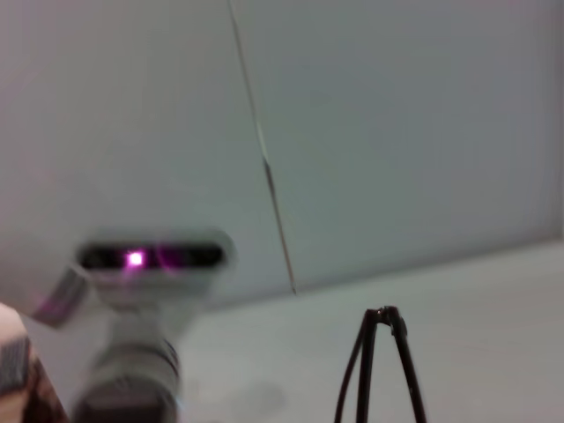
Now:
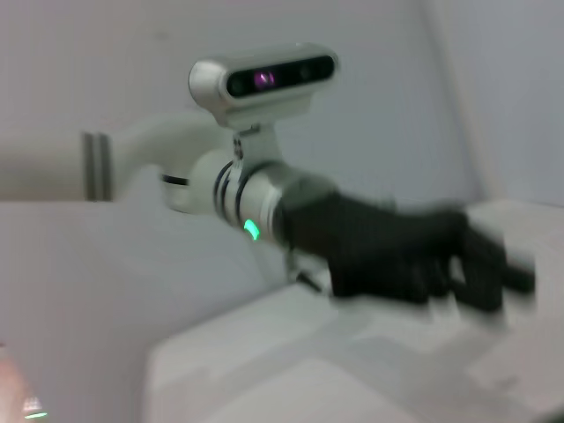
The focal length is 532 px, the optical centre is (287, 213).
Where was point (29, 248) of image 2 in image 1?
[38, 212]
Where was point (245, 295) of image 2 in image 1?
[256, 289]
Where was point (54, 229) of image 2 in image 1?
[64, 196]
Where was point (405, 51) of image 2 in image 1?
[491, 51]
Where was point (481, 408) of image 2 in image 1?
out of view
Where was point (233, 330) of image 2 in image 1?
[235, 333]
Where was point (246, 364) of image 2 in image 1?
[236, 391]
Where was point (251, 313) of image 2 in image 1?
[258, 313]
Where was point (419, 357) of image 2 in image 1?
out of view
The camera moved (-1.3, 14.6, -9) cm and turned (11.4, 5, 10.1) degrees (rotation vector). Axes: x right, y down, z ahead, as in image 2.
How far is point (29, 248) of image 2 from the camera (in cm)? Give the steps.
Same point in image 1: (38, 212)
Lens distortion: small
Without the rotation = (38, 212) rotated by (-11.4, -5, -10.1) degrees = (-16, 373)
Shift in y = 373 - 248 = 125 px
Pixels from centre = 373 - 213 = 160 px
Depth = (focal length * move down - pixels from centre * move ahead) / shift = (532 * 14.6 - 160 * (-9)) / 125 = (7767.2 - (-1440)) / 125 = 9207.2 / 125 = 73.7 cm
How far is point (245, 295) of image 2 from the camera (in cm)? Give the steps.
Same point in image 1: (256, 289)
Lens distortion: small
Without the rotation = (256, 289) rotated by (-11.4, -5, -10.1) degrees = (231, 411)
Shift in y = 411 - 295 = 116 px
Pixels from centre = 411 - 213 = 198 px
Depth = (focal length * move down - pixels from centre * move ahead) / shift = (532 * 14.6 - 198 * (-9)) / 116 = (7767.2 - (-1782)) / 116 = 9549.2 / 116 = 82.3 cm
